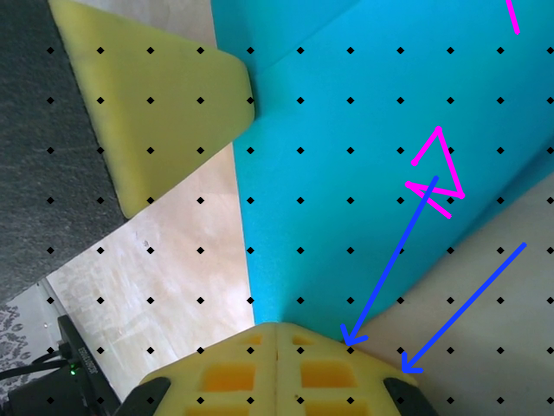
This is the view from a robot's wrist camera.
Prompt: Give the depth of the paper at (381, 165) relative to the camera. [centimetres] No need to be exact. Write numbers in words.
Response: six centimetres

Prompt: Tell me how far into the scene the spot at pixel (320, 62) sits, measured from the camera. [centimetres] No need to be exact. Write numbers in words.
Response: seven centimetres

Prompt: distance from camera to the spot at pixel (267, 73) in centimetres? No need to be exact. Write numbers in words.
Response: eight centimetres

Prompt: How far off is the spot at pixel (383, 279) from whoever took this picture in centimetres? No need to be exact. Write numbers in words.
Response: seven centimetres

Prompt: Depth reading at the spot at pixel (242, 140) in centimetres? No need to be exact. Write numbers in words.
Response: nine centimetres

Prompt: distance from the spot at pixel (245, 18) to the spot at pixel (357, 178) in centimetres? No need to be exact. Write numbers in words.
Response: five centimetres

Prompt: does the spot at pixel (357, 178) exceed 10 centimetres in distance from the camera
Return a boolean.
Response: false

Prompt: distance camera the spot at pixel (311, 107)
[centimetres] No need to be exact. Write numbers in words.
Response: seven centimetres

